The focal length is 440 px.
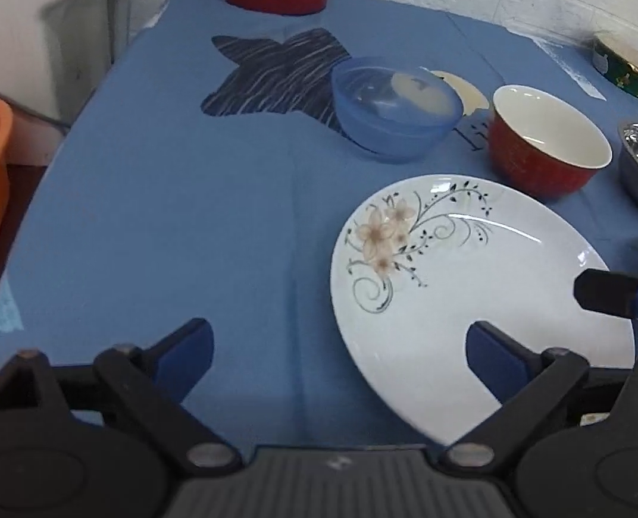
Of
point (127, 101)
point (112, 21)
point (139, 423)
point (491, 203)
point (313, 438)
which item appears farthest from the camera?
point (112, 21)

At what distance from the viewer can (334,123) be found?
0.345 meters

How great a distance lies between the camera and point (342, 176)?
307mm

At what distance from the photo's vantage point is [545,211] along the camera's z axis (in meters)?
0.269

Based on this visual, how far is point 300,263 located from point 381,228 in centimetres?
5.0

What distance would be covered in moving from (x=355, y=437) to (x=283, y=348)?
57mm

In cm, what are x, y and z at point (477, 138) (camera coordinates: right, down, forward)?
(14.0, -10.6, 36.8)

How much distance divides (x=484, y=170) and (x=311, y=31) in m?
0.269

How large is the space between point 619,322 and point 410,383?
137 mm

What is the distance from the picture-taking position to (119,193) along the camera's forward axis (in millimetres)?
265

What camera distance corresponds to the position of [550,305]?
0.823 feet

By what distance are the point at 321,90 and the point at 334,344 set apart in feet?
0.812

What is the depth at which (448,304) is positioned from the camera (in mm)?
244

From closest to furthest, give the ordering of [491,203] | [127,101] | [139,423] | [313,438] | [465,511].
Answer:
[465,511]
[139,423]
[313,438]
[491,203]
[127,101]

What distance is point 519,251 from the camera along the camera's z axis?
0.891ft

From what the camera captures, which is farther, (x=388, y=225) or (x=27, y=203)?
(x=27, y=203)

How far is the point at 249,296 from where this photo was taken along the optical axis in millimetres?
235

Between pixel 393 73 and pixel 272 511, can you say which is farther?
pixel 393 73

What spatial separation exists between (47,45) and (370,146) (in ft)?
1.286

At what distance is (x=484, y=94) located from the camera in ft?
1.413

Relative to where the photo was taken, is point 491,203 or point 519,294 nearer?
point 519,294

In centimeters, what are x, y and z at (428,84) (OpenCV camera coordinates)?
(8.8, -14.1, 33.2)

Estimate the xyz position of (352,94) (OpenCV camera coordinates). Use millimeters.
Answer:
(25, -126, 325)
